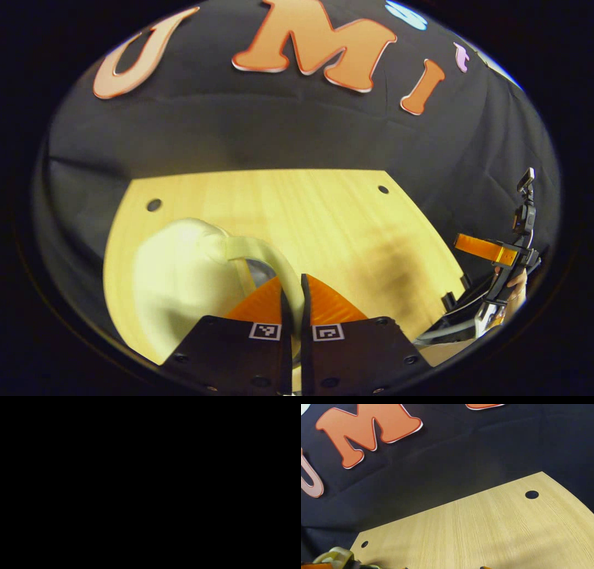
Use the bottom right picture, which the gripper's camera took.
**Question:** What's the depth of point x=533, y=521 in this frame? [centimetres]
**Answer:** 36.2 cm

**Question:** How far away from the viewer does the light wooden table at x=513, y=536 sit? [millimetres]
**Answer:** 351 mm

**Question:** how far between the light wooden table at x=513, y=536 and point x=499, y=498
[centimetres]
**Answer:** 19.7 cm

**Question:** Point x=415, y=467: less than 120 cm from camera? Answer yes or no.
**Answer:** yes

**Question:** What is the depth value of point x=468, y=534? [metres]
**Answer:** 0.427 m

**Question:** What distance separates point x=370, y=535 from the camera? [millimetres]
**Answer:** 647 mm

